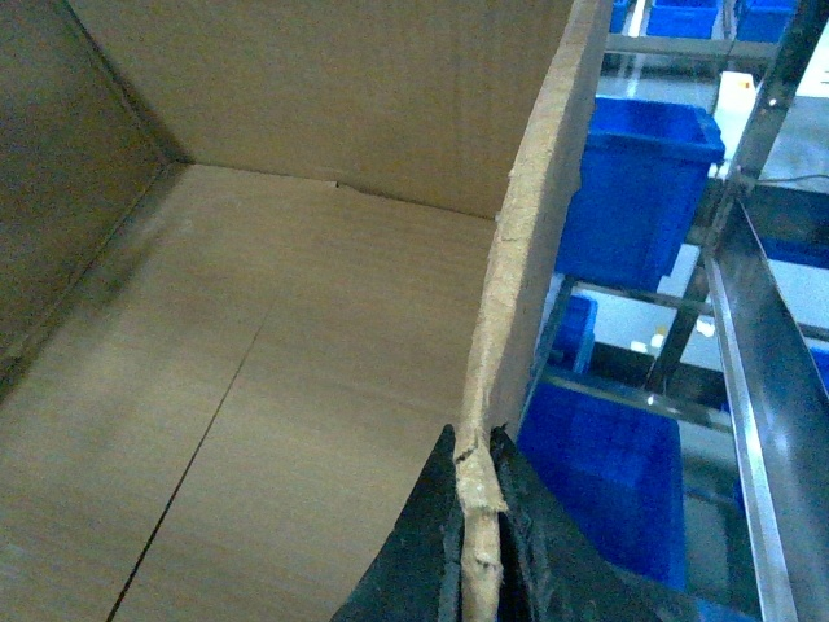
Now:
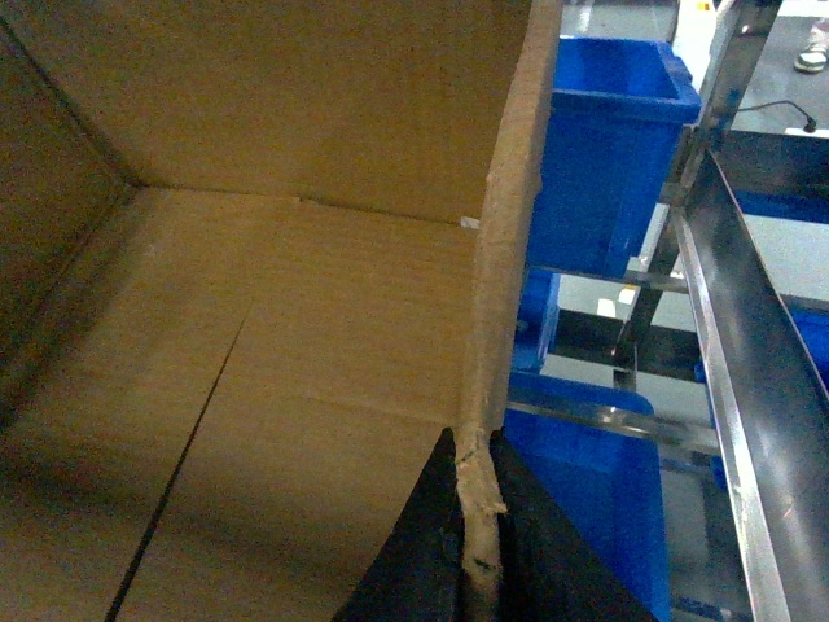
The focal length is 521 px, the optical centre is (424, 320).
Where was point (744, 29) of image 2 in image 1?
[771, 102]
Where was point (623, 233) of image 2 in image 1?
[655, 256]
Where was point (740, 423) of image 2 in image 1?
[749, 413]
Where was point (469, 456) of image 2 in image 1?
on the gripper
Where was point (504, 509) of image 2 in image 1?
on the gripper
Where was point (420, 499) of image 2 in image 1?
on the gripper
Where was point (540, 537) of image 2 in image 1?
on the gripper
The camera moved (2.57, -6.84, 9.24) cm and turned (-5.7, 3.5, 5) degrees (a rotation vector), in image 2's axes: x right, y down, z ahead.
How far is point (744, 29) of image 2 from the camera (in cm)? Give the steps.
In image 1: (771, 102)
Lens distortion: small
Without the rotation = (771, 102) rotated by (5.7, -3.5, -5) degrees = (720, 19)
Shift in x = 720 - 744 = -24 px
Pixels from centre = 720 - 424 = 296 px
Depth = (focal length * move right - pixels from centre * move ahead) / shift = (521 * 2.57 - 296 * 9.24) / (-24) = (1338.97 - 2735.04) / (-24) = -1396.07 / (-24) = 58.2 cm
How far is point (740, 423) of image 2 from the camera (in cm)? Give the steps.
In image 1: (749, 413)
Lens distortion: small
Without the rotation = (749, 413) rotated by (5.7, -3.5, -5) degrees = (708, 332)
Shift in y = 332 - 423 = -91 px
Pixels from centre = 332 - 320 = 12 px
Depth = (focal length * move down - pixels from centre * move ahead) / shift = (521 * (-6.84) - 12 * 9.24) / (-91) = (-3563.64 - 110.88) / (-91) = -3674.52 / (-91) = 40.4 cm
